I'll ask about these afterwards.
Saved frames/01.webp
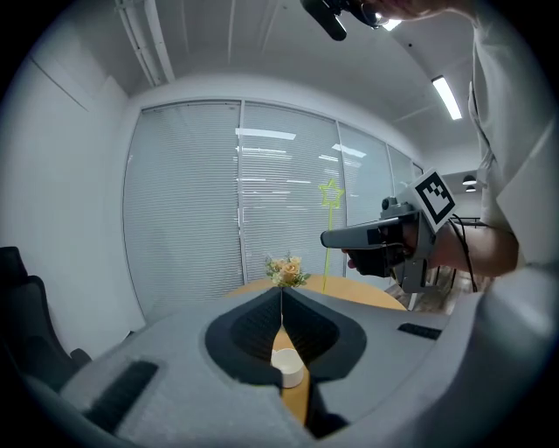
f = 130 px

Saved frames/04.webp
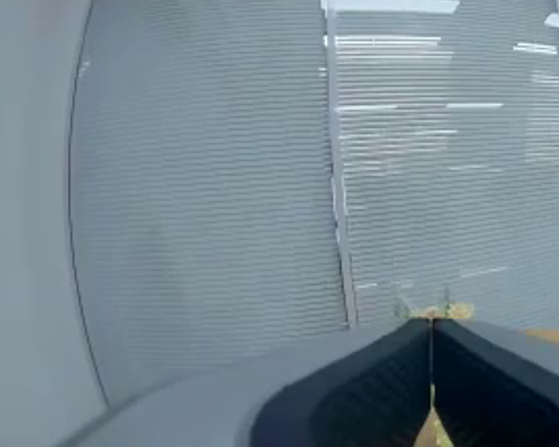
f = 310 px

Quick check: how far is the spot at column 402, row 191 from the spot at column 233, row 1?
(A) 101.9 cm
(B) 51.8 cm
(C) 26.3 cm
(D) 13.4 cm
(A) 101.9 cm

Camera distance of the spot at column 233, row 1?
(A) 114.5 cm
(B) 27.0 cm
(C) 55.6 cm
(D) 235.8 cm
(A) 114.5 cm

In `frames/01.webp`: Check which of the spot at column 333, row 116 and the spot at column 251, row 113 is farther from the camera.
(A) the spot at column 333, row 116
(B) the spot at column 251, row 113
(A) the spot at column 333, row 116

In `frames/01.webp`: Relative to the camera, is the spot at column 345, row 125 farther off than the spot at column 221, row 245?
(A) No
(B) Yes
(B) Yes

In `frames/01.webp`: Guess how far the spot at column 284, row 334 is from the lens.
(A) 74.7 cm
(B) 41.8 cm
(B) 41.8 cm

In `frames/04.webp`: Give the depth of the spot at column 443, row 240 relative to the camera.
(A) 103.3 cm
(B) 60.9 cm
(A) 103.3 cm

